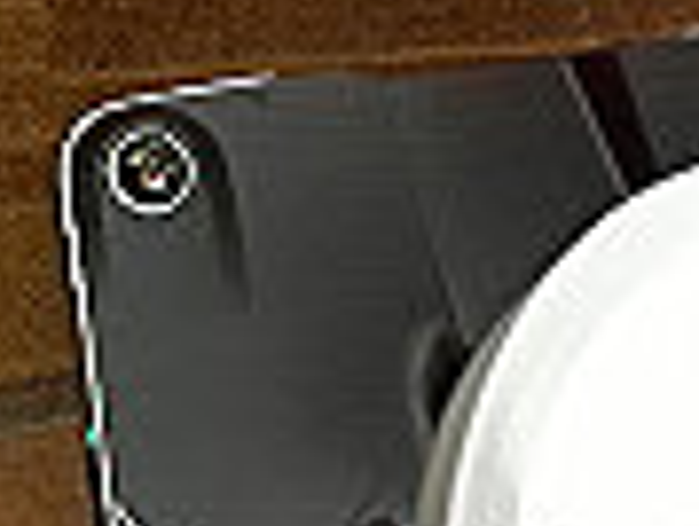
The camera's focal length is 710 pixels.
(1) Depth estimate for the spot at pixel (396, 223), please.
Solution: 0.469 meters, roughly.
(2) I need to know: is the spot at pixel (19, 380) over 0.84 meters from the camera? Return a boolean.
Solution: false
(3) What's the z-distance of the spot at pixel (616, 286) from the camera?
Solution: That's 0.134 meters.
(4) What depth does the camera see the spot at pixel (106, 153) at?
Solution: Its depth is about 0.433 meters.
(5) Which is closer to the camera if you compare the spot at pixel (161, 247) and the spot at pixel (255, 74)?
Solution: The spot at pixel (161, 247) sits closer.
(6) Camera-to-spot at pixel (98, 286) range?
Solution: Around 0.420 meters.
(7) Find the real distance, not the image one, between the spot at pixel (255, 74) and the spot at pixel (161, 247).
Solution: Around 0.378 meters, point to point.
